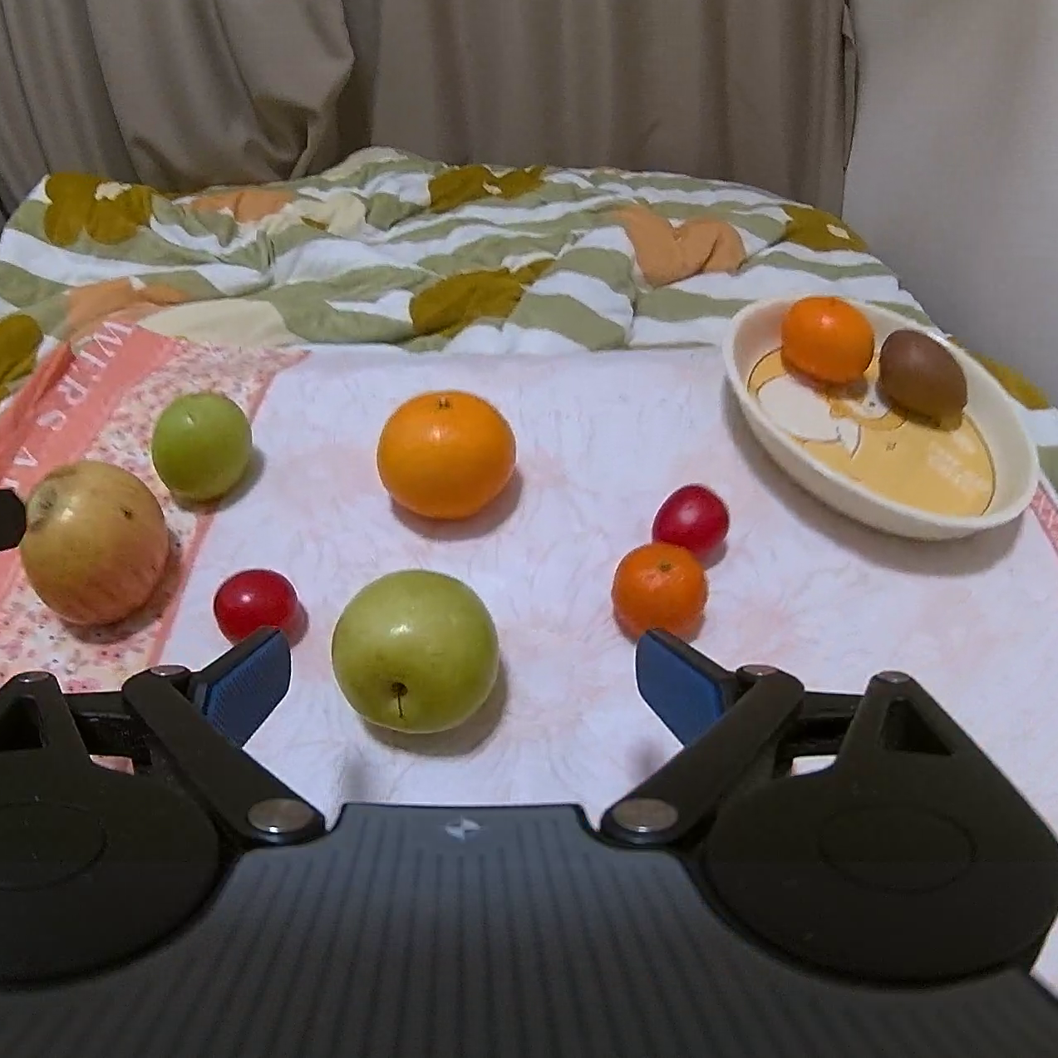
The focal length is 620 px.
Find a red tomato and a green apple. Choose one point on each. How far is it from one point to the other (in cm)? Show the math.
Red tomato: at (693, 515), depth ~ 23.5 cm
Green apple: at (416, 639), depth ~ 17.9 cm
Gap across the image ~ 11.1 cm
Depth gap = 23.5 - 17.9 = 5.6 cm
Total distance = sqrt(gap across the image**2 + depth gap**2) = sqrt(11.1**2 + 5.6**2) = 12.4 cm
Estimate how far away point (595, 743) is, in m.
0.195
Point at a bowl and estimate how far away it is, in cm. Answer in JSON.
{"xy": [901, 474], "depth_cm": 26.1}
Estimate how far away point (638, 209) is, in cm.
87.0
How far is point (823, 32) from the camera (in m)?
0.877
